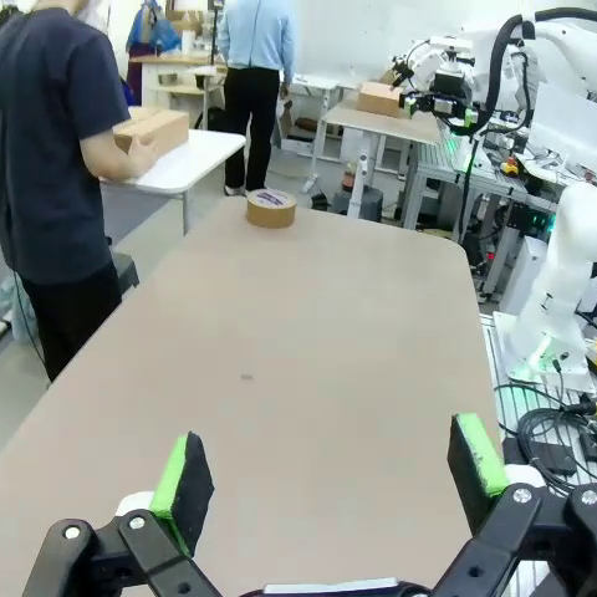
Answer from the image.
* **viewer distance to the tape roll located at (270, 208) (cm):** 98.9
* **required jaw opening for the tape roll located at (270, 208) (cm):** 10.8
